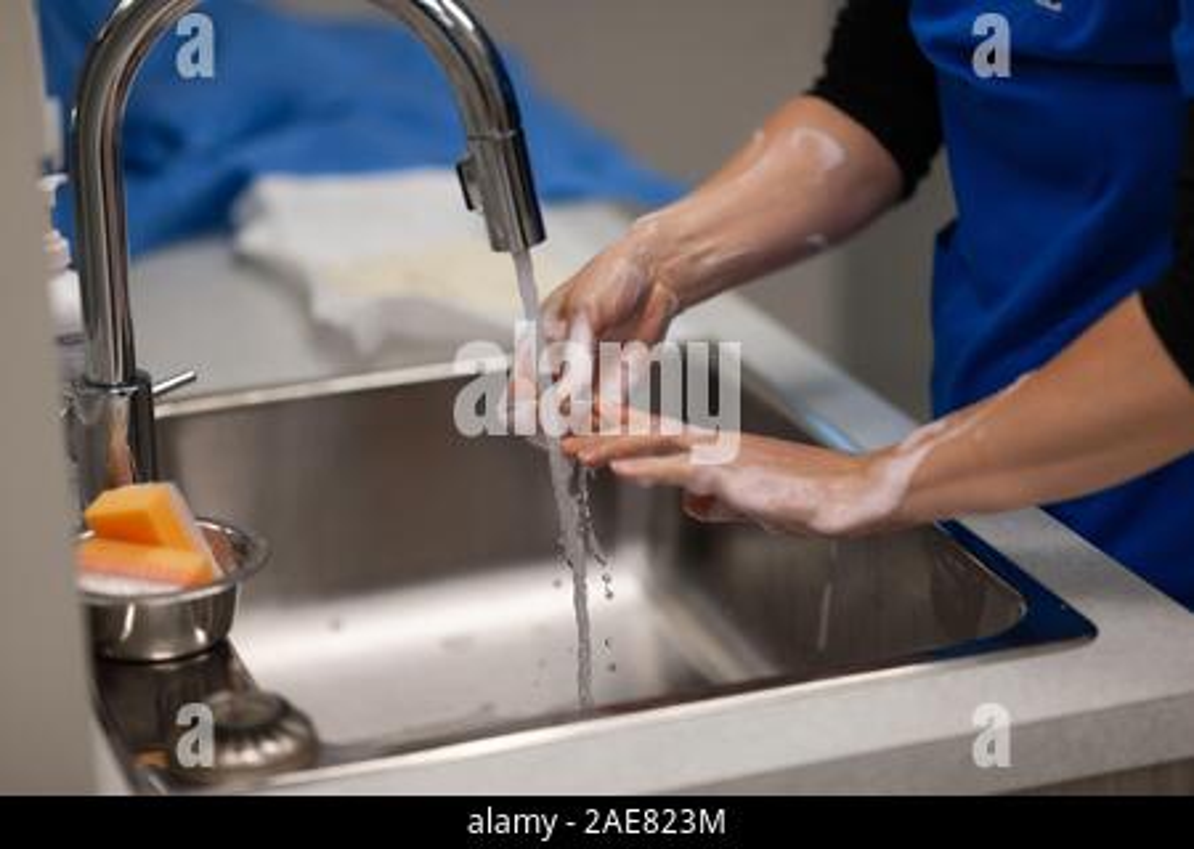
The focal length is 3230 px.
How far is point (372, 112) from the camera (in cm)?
255.6
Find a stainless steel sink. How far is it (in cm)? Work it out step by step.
Pixel: (492, 585)
Edge pixels: (102, 664), (1089, 624)
Apparent size = sqrt((1089 - 102)**2 + (664 - 624)**2) = 988 px
Actual size ~ 61.2 cm
Depth = focal length * actual size / apparent size = 3230 * 61.2 / 988 = 200.1 cm
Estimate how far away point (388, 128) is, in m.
2.547
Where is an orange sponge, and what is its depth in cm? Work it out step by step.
Pixel: (144, 563)
Edge pixels: (75, 553), (216, 574)
Apparent size = sqrt((216 - 75)**2 + (574 - 553)**2) = 143 px
Actual size ~ 7.4 cm
Depth = focal length * actual size / apparent size = 3230 * 7.4 / 143 = 167.1 cm
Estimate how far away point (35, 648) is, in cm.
143.7
